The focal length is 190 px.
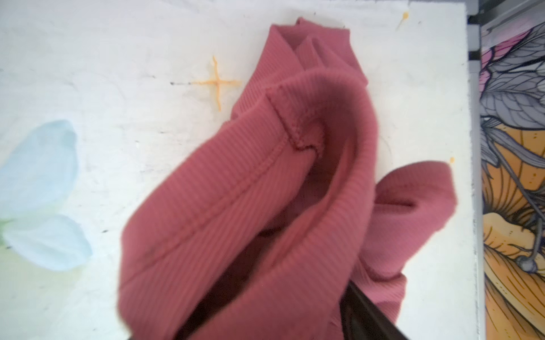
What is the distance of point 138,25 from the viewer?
0.115 m

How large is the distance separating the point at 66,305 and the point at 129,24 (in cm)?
16.3

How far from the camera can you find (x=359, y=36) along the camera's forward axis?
0.454 feet

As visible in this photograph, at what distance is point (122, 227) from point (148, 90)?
8.1cm

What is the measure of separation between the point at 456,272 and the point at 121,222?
0.260 metres

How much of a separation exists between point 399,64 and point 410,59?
0.033 ft

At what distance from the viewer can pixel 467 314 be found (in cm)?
16.6

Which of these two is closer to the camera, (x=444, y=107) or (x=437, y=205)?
(x=437, y=205)

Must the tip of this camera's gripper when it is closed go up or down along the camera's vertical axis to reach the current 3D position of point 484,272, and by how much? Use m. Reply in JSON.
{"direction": "down", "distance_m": 0.052}

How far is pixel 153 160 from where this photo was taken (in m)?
0.119

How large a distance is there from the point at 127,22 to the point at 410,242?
188 mm

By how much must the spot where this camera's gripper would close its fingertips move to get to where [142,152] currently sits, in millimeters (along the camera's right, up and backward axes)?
(-76, 66, -24)

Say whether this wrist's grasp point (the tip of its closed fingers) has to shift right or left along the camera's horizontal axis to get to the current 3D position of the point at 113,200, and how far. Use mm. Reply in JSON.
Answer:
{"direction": "left", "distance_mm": 93}

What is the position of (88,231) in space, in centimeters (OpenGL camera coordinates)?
(-10.8, -2.9, -11.5)

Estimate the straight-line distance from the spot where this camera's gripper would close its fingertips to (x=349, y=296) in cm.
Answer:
3.9

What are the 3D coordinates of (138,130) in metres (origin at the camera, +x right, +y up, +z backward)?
(-0.079, 0.028, -0.117)

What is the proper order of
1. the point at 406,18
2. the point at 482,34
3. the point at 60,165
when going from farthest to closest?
the point at 482,34, the point at 406,18, the point at 60,165

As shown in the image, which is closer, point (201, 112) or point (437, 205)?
point (437, 205)

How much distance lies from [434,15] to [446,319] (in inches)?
9.16

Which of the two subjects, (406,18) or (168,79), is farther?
(406,18)

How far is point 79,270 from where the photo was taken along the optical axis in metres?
0.115

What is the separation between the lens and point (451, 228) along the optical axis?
15.9 centimetres

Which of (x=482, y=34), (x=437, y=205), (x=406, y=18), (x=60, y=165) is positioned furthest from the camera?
(x=482, y=34)

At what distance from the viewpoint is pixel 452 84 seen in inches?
6.03

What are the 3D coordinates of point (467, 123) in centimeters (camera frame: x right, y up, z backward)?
(16.5, 4.3, -15.7)

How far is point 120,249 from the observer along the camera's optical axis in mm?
120

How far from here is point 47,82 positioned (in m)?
0.109
